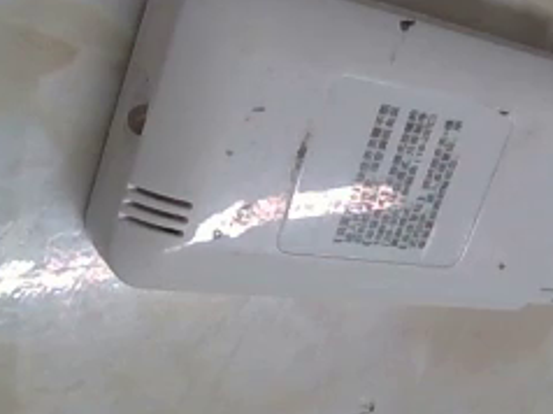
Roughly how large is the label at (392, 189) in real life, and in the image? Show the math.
True size ≈ 3.1 cm
Edges: (371, 260), (422, 91)
Size in pixels = √((422 − 371)² + (260 − 91)²) = 177 px
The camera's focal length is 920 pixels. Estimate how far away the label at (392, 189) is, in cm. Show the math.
Distance from the camera = focal length × true size / size in pixels = 920 × 3.1 / 177 = 16.1 cm
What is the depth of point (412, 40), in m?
0.152
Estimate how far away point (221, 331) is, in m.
0.173
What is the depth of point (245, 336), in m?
0.176
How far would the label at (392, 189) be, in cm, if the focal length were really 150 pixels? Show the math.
Distance from the camera = focal length × true size / size in pixels = 150 × 3.1 / 177 = 2.6 cm
